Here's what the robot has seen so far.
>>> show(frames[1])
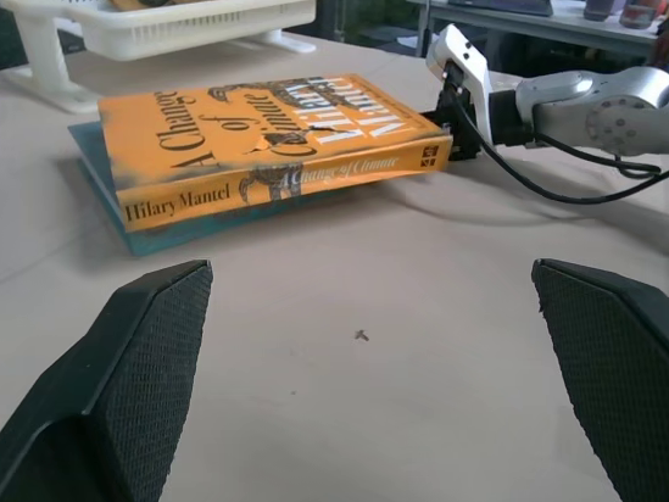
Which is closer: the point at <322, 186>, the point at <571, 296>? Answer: The point at <571, 296>
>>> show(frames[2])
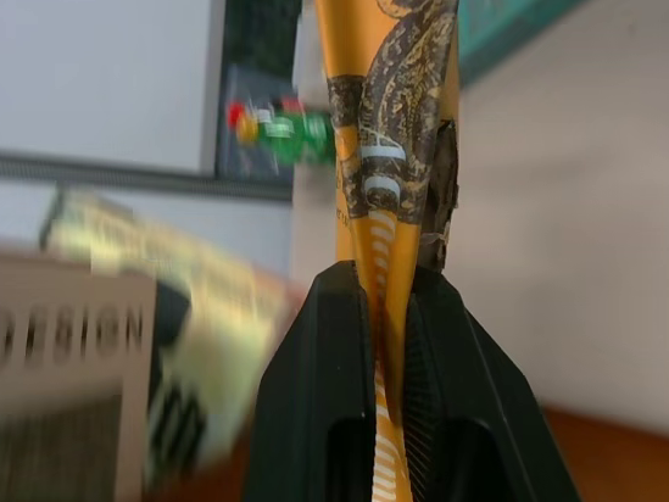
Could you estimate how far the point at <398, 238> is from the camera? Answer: 7.4 centimetres
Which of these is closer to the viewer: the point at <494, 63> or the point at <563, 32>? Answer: The point at <563, 32>
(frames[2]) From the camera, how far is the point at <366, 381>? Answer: 6.3 centimetres
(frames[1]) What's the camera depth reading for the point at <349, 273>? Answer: 31.3 centimetres
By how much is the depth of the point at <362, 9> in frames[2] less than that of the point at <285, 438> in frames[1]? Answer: 14.0 centimetres
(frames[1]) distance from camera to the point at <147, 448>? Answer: 7.0 centimetres
